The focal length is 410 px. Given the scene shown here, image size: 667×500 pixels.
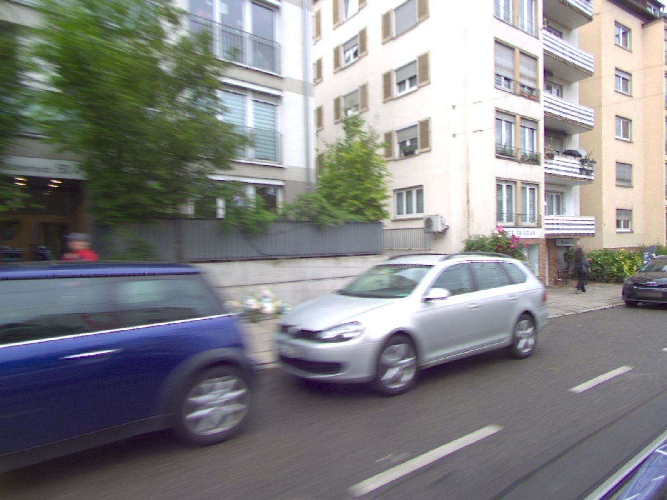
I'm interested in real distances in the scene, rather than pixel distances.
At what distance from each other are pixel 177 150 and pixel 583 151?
21398 mm

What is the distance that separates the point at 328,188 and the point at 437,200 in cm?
623

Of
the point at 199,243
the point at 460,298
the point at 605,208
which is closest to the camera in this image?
the point at 460,298

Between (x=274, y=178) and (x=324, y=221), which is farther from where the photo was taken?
(x=274, y=178)

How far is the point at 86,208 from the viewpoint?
8786 mm

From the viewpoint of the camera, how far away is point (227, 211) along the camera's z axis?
28.1ft

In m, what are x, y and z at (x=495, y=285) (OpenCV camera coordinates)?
(2.24, 0.47, 5.70)

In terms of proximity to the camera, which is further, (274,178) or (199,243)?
(274,178)

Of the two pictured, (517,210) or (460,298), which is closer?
(460,298)

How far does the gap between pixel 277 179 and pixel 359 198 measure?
314cm

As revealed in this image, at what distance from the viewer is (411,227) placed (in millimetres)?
18237

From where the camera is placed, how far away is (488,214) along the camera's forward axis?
55.0 ft

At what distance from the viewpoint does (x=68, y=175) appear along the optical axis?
9.73m

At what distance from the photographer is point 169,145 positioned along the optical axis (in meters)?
6.77

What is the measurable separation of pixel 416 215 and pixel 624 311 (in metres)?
9.36

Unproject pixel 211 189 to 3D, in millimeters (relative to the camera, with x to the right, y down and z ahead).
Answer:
(-2373, -1140, 8090)

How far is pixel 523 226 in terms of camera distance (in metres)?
17.8

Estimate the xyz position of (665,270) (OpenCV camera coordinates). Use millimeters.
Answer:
(9195, 553, 11408)

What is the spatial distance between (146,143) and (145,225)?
5.97 ft

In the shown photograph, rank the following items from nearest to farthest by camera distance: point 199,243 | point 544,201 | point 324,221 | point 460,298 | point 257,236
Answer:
point 460,298 < point 199,243 < point 257,236 < point 324,221 < point 544,201

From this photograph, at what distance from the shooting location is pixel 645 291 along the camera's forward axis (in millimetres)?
11322

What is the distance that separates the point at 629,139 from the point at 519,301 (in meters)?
26.9

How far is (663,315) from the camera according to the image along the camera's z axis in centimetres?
962
